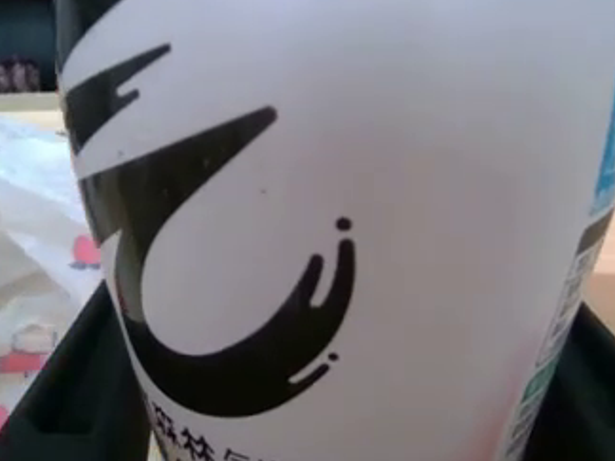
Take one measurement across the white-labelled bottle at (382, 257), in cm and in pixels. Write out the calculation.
True size ≈ 5.6 cm
Edge pixels: (103, 257), (595, 257)
Apparent size = 595 - 103 = 492 px
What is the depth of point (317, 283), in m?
0.062
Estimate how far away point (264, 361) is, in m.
0.068
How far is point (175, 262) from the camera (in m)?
0.067
